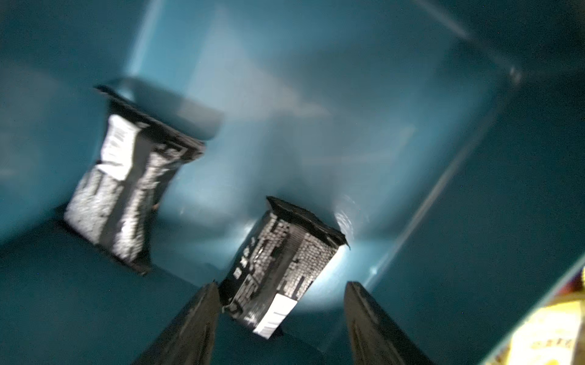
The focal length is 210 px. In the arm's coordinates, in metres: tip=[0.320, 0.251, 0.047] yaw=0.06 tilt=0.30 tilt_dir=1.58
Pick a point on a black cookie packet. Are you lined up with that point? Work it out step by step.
Black cookie packet: pixel (278, 252)
Spot straight below the gripper: (285, 274)
Error right in the picture ≈ -0.004 m
Error up in the picture ≈ 0.011 m
Picture right, in the arm's axes = (cos(yaw), sin(yaw)) = (cos(0.06), sin(0.06)) = (0.998, 0.060)
Picture up, in the arm's axes = (-sin(yaw), cos(yaw)) = (-0.060, 0.998)
Move = error right × picture right + error up × picture up = -0.004 × (0.998, 0.060) + 0.011 × (-0.060, 0.998) = (-0.005, 0.011) m
Target = tip + move = (0.320, 0.251) + (-0.005, 0.011) = (0.315, 0.262) m
Length of the move = √((-0.005)² + 0.011²) = 0.012 m
Lined up (within 0.02 m)? 0.012 < 0.02, so yes
